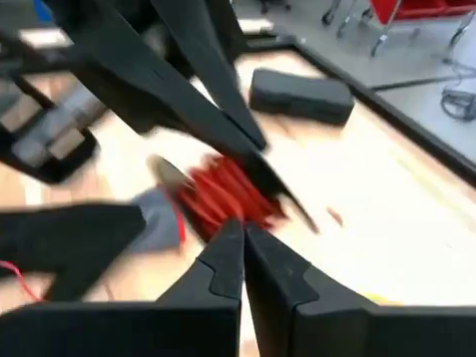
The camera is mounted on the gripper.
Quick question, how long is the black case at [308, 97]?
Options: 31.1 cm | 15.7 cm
15.7 cm
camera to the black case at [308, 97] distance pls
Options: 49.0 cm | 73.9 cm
49.0 cm
